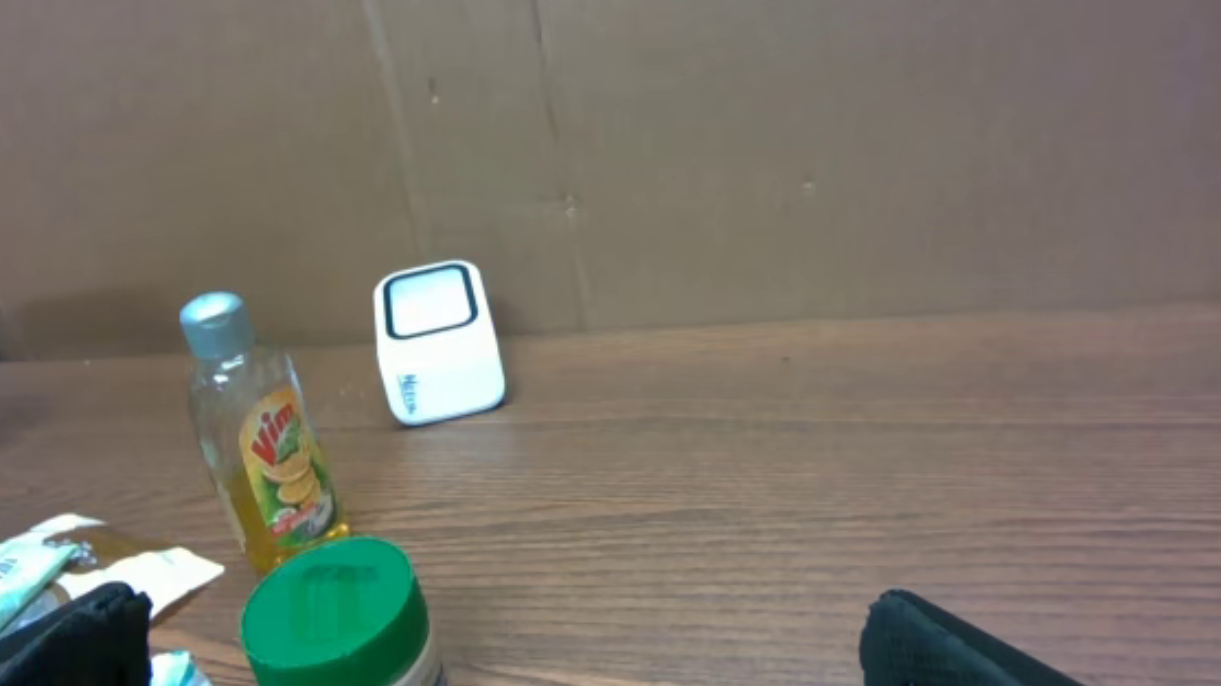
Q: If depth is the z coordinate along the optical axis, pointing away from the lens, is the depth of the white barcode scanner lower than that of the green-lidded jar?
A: no
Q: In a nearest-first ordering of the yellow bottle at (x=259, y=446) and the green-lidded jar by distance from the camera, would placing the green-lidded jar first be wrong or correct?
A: correct
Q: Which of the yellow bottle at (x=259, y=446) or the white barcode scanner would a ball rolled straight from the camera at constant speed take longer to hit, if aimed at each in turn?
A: the white barcode scanner
